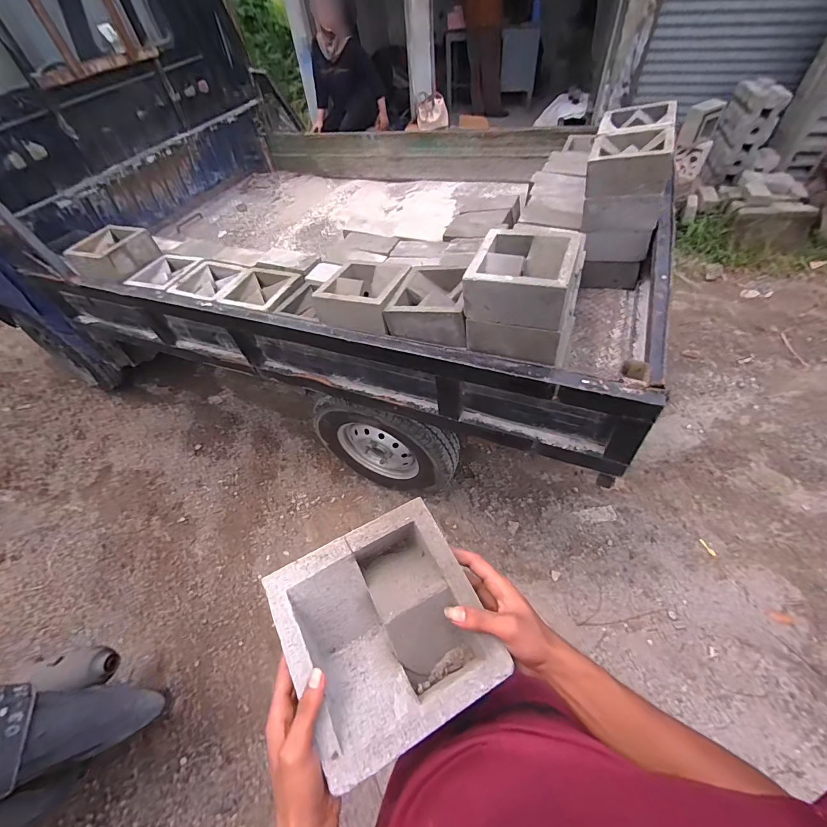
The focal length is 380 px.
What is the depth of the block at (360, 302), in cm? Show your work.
Edges: (319, 321), (410, 266)
Actual size ≈ 28.2 cm
Size in pixels = √((410 - 319)² + (321 - 266)²) = 106 px
Depth = focal length · actual size / size in pixels = 380 · 28.2 / 106 = 101.1 cm
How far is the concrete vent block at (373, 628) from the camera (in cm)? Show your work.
Edges: (322, 545), (427, 736)
Actual size ≈ 23.6 cm
Size in pixels = √((427 - 322)² + (736 - 545)²) = 218 px
Depth = focal length · actual size / size in pixels = 380 · 23.6 / 218 = 41.1 cm
